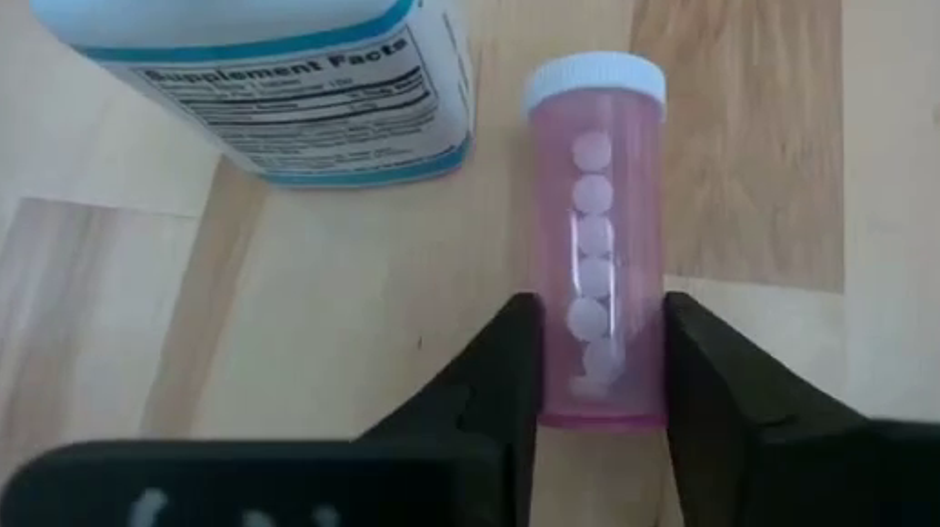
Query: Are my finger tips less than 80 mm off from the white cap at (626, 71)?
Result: yes
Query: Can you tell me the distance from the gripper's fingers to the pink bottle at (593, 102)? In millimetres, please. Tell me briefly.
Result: It measures 40 mm.
